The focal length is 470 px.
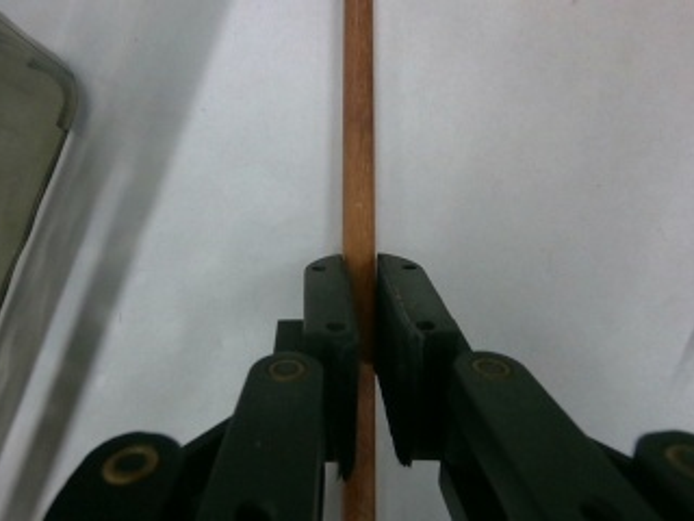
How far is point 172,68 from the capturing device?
0.352 ft

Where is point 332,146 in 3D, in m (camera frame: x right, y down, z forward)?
(-0.003, -0.027, 0.111)

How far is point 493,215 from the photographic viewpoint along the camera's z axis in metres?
0.11

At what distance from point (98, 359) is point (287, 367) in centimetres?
6.4

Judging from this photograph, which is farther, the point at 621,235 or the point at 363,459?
the point at 621,235

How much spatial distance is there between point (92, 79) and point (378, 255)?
3.06 inches

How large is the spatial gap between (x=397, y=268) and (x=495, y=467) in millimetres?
44

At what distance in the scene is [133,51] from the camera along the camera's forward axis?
0.349 ft

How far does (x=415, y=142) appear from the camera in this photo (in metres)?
0.11

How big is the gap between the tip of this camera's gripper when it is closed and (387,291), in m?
0.03

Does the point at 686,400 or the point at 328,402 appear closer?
the point at 328,402

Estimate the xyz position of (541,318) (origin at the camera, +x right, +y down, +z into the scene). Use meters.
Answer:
(0.047, 0.014, 0.116)

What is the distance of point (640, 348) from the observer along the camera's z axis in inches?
4.65

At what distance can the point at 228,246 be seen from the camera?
11.0cm

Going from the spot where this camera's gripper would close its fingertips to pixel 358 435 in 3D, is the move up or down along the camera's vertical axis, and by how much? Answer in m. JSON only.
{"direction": "down", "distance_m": 0.026}

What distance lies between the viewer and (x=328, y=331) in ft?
0.24

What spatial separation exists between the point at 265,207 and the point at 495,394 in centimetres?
6.8

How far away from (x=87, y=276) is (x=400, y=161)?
3.09 inches

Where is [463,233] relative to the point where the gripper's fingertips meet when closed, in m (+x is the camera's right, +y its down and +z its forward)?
(0.024, -0.014, 0.000)

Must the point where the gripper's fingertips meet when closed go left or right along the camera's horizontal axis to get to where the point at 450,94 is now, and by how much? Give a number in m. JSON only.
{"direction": "right", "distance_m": 0.021}

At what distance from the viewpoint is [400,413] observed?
76mm

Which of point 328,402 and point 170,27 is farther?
point 170,27

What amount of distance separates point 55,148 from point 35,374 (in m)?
0.05

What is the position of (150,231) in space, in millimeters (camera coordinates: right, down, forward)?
(-46, -7, 108)

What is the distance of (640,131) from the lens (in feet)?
0.38
